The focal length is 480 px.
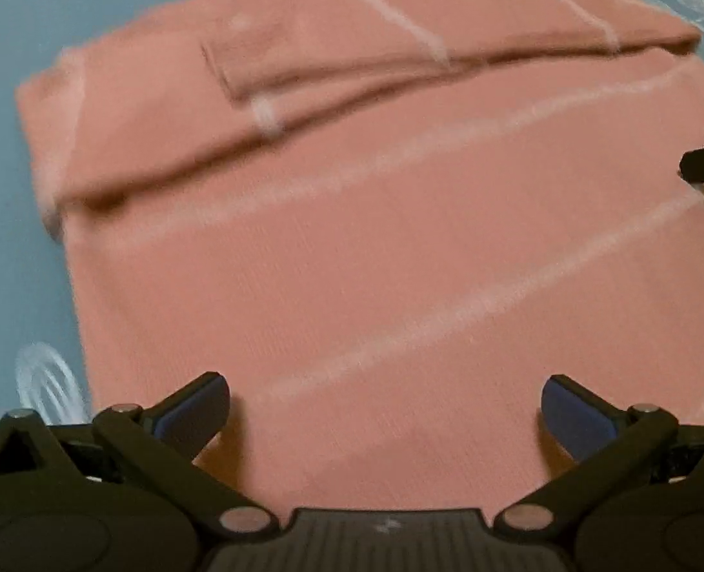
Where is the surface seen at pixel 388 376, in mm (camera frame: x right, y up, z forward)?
(12, -32, 167)

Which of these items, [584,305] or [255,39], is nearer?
[584,305]

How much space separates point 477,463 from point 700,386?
0.344 ft

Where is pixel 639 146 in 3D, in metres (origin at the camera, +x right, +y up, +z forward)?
(0.164, 0.079, 0.232)

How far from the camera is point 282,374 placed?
167mm

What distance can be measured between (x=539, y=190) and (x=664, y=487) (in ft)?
0.59

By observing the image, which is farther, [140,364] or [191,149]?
[191,149]

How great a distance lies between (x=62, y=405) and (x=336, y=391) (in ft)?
0.36

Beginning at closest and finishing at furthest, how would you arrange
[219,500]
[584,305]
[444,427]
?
1. [219,500]
2. [444,427]
3. [584,305]

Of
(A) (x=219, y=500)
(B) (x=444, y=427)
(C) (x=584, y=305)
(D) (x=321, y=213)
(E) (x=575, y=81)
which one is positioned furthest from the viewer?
(E) (x=575, y=81)

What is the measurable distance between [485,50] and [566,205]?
123 millimetres

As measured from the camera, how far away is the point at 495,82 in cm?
25.9

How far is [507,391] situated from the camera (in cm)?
16.4

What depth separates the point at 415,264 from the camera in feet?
0.63

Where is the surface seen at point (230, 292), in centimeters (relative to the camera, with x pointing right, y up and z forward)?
(-4.8, -0.3, 18.5)

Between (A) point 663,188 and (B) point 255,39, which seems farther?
(B) point 255,39

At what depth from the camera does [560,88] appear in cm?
25.7

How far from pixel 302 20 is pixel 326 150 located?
127mm

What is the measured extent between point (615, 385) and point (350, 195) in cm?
13.8

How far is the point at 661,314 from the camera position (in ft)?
0.58

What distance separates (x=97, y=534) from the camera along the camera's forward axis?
2.09 inches

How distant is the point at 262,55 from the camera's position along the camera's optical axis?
0.849ft

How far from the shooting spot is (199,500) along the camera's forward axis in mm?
67
